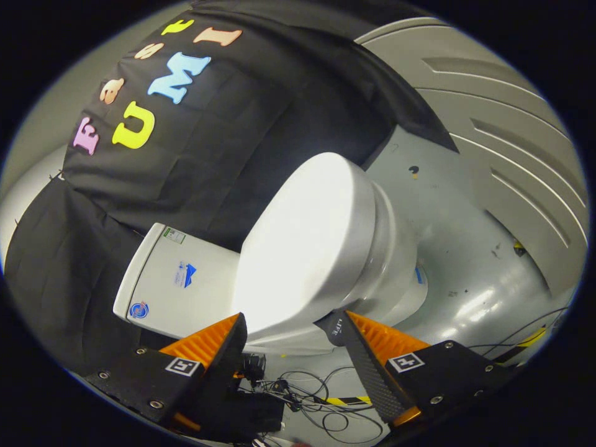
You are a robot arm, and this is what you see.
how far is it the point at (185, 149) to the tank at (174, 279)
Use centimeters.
approximately 80.8 centimeters
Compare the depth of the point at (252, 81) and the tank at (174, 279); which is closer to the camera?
the tank at (174, 279)
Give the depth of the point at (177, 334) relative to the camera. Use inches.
approximately 12.6 inches
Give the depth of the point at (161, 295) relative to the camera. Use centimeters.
approximately 36.4 centimeters
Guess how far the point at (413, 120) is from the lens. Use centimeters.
approximately 70.3 centimeters
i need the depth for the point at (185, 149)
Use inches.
approximately 34.7 inches
